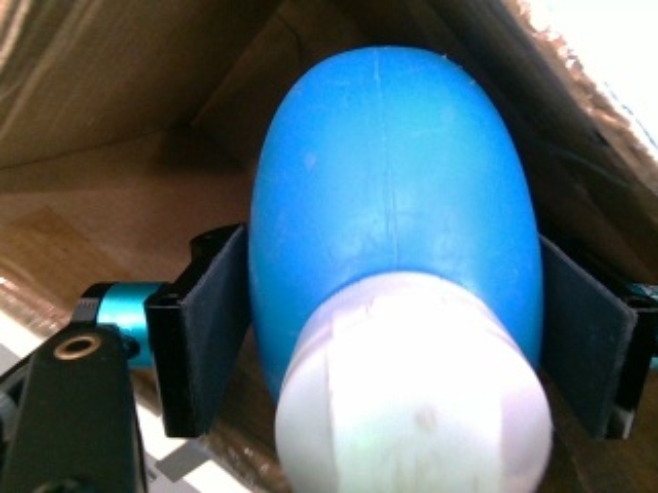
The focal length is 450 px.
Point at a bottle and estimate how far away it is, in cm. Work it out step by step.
Pixel: (350, 159)
Endpoints: (252, 280), (539, 263)
Apparent span = sqrt((539 - 252)^2 + (280 - 263)^2) = 288 px
True span ≈ 5.1 cm
Depth = focal length * true span / apparent span = 450 * 5.1 / 288 = 8.0 cm
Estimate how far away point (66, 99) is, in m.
0.099
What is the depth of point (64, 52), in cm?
8.5
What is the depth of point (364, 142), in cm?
7.6
